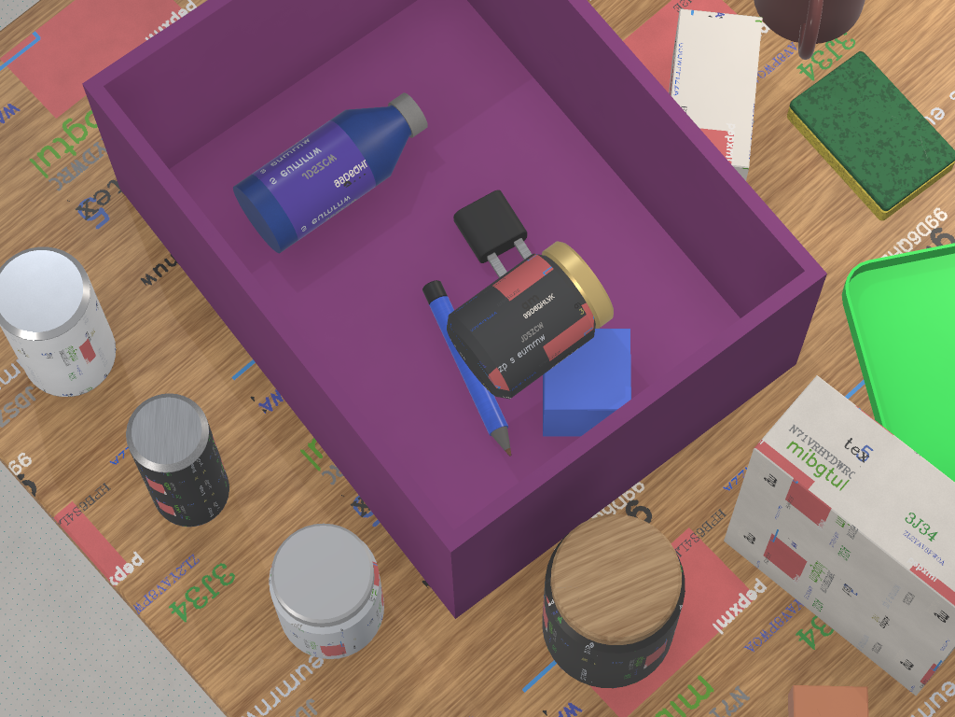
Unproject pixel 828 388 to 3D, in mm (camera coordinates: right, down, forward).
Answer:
(213, 18, 1468)

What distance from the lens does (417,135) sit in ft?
5.75

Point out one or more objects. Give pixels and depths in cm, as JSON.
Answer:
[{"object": "sponge", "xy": [871, 135], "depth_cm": 172.7}, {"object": "plug", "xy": [491, 230], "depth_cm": 170.7}]

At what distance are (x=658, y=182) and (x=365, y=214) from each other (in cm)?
21.5

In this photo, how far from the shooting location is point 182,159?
174.7cm

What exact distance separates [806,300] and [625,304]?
0.610 ft

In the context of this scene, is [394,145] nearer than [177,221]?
No

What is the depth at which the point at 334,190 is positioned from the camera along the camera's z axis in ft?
5.54

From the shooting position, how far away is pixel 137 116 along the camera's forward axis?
1.65 m

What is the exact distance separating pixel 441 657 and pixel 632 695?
13.1cm

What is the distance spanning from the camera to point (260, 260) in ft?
5.65

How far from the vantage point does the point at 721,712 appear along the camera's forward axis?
1611mm

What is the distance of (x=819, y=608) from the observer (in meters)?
1.61

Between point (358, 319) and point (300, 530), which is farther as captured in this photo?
point (358, 319)

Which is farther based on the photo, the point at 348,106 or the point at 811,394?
the point at 348,106

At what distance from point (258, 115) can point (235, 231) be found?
0.303 feet

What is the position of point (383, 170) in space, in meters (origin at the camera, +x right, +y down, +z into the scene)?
(-0.066, -0.132, 1.704)

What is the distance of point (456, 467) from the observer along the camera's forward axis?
5.471ft
